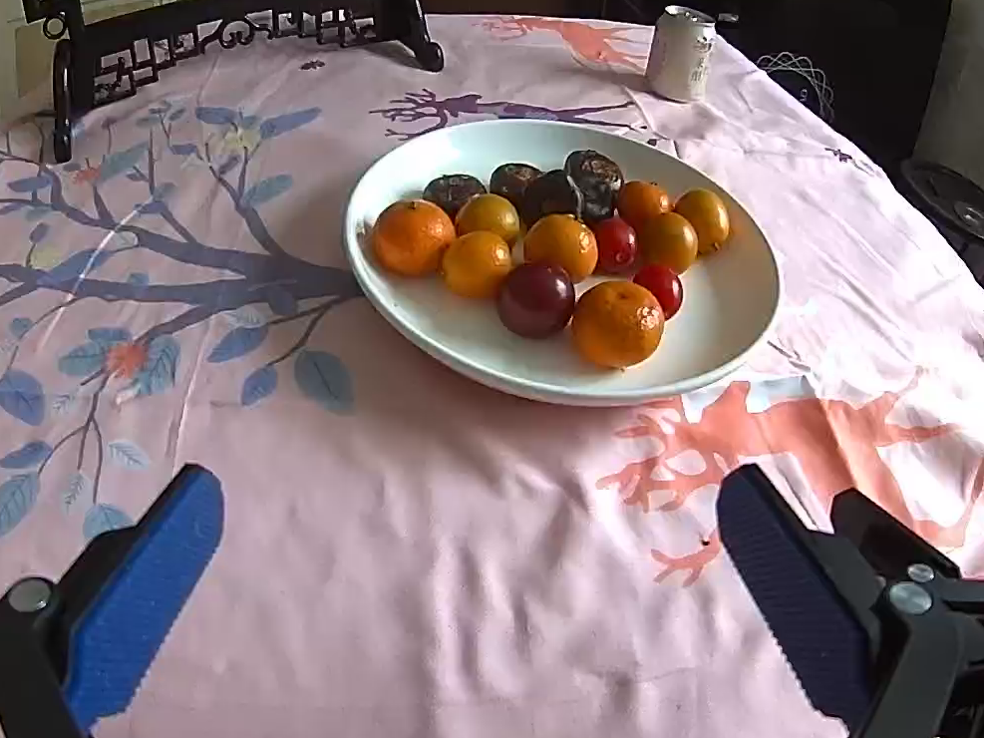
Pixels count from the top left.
> Tell me if the large orange at [619, 323] would slide into a 6 cm opening without touching the sides. Answer yes or no.
Yes.
> The large orange at [619, 323] vs the white plate, which is nearer the lens? Reply in plain English.
I'd say the large orange.
> Compute the norm of the vector from the white plate at [730, 292] to the large orange at [619, 323]. (in cm) Reply in plain English.
It comes to 10.5 cm.
